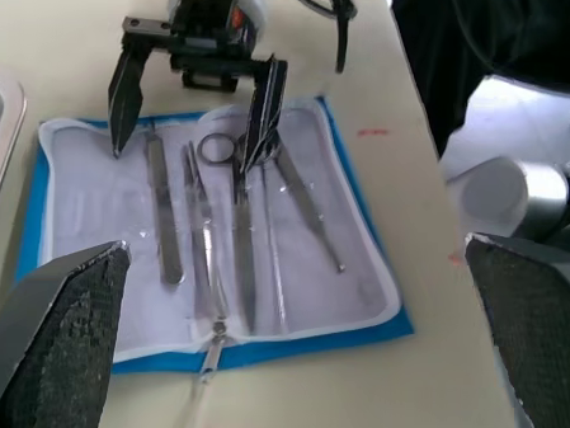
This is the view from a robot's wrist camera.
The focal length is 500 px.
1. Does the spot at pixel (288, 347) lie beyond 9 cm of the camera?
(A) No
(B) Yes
(B)
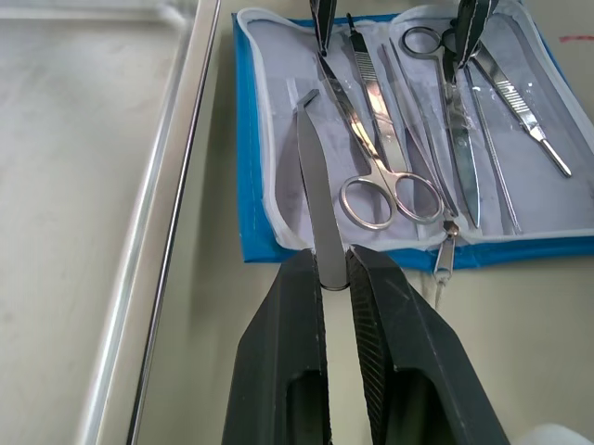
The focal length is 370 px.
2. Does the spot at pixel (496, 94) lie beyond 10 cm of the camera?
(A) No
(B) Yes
(B)
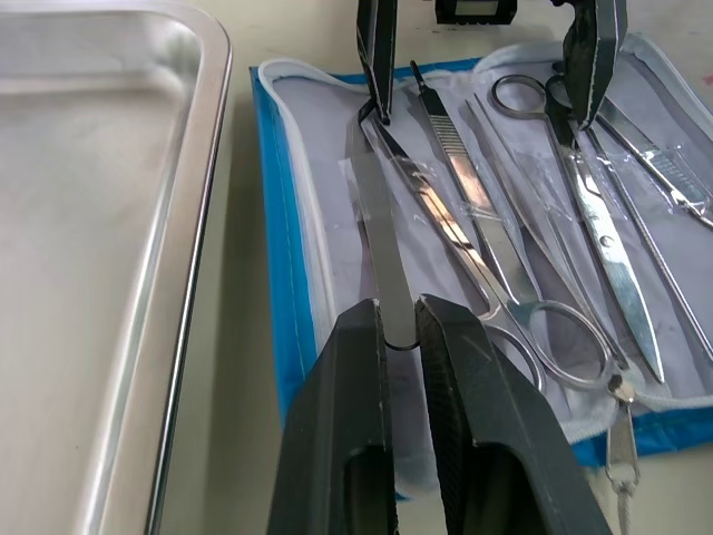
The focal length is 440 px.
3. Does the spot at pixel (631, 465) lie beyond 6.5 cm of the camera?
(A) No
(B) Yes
(B)
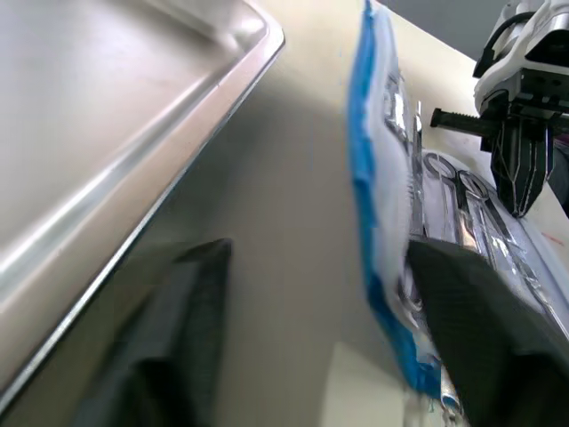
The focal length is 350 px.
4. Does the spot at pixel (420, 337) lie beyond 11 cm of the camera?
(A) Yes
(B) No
(B)
